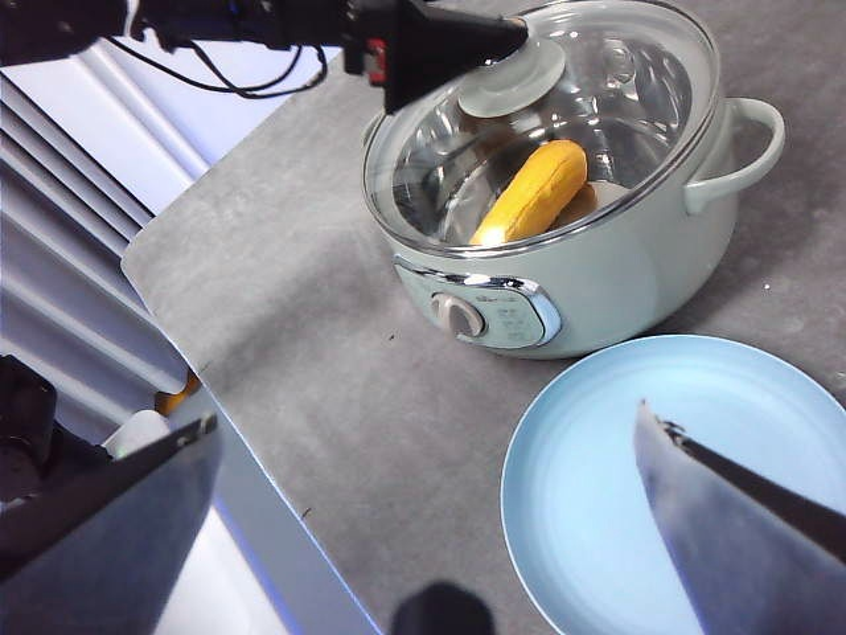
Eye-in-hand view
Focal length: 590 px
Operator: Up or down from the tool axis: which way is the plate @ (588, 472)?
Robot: Down
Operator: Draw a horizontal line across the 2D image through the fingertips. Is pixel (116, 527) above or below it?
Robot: Below
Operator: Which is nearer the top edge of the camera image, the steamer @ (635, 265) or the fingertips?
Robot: The steamer @ (635, 265)
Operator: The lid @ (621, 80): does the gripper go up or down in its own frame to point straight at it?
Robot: Up
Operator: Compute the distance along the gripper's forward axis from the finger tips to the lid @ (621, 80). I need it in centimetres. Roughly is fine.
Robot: 36 cm
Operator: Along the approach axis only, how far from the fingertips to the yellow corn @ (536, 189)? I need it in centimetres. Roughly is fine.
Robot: 32 cm
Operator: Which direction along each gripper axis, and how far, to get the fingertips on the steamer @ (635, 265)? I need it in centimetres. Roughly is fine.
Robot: Right by 12 cm; down by 3 cm; forward by 22 cm
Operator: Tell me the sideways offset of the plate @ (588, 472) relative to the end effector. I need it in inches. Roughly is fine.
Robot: Right by 4 in
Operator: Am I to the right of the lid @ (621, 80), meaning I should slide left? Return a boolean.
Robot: False
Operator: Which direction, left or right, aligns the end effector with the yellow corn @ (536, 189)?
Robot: Right
